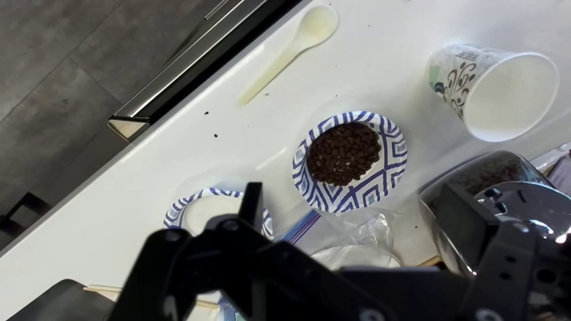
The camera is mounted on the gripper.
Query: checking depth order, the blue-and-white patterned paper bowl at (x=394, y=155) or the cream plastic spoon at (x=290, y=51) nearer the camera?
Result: the cream plastic spoon
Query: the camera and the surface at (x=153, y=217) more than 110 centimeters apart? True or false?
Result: false
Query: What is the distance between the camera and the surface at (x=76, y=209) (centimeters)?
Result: about 45.7 centimeters
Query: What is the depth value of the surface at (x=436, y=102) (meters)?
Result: about 0.425 meters
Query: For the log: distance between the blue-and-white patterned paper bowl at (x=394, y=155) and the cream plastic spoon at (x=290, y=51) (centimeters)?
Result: about 19.0 centimeters
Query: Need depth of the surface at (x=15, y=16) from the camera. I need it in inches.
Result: about 42.0 inches
